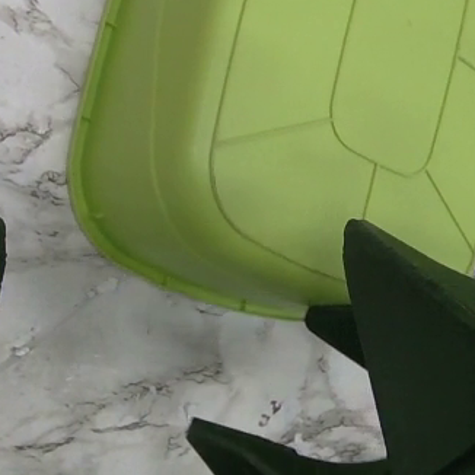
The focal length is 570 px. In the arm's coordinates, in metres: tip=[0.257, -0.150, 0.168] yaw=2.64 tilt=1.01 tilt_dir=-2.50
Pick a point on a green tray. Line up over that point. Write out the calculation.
Green tray: at (305, 69)
Going straight down, the gripper lands at: (9, 199)
Error right in the image ≈ 0.109 m
Error up in the image ≈ 0.061 m
Image right, in the arm's axes = (cos(yaw), sin(yaw)) = (cos(2.64), sin(2.64)) = (-0.877, 0.481)
Image up, in the arm's axes = (-sin(yaw), cos(yaw)) = (-0.481, -0.877)
Move = error right × image right + error up × image up = 0.109 × (-0.877, 0.481) + 0.061 × (-0.481, -0.877) = (-0.125, -0.001) m
New position = tip + move = (0.257, -0.150) + (-0.125, -0.001) = (0.132, -0.151) m
Distance to move = √((-0.125)² + (-0.001)²) = 0.125 m
Already lined up (within 0.02 m)? 0.125 ≥ 0.02, so no
